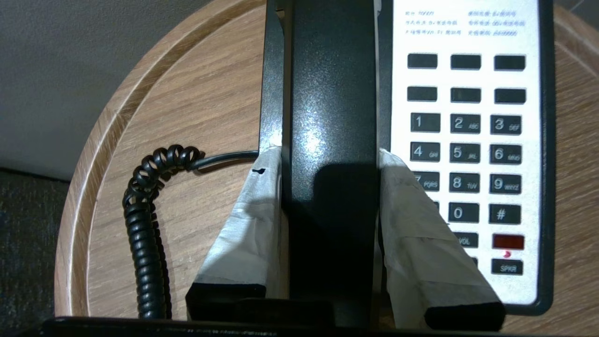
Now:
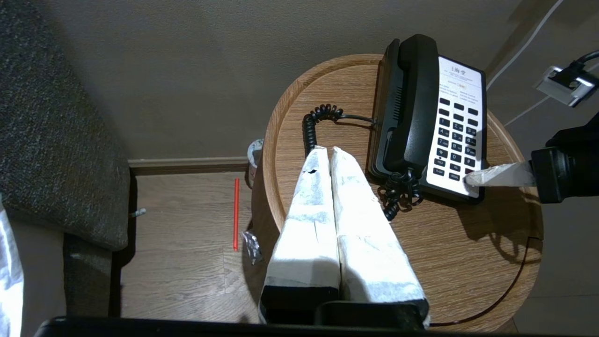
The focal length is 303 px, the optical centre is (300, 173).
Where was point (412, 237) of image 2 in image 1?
out of view
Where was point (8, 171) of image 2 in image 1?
out of view
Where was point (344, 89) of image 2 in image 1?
[210, 88]
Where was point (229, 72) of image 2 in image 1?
[106, 74]
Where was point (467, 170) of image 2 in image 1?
[498, 239]
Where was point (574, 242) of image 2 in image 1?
out of view
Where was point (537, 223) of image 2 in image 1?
out of view
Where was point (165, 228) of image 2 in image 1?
hidden
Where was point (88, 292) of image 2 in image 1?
out of view
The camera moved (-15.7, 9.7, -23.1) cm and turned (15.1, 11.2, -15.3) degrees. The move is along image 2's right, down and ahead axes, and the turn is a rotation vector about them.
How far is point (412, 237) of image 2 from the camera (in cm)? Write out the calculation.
In image 1: out of view, so can't triangulate
Estimated depth ~ 36.9 cm
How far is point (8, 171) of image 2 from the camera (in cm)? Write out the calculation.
In image 1: out of view, so can't triangulate
Estimated depth ~ 31.7 cm
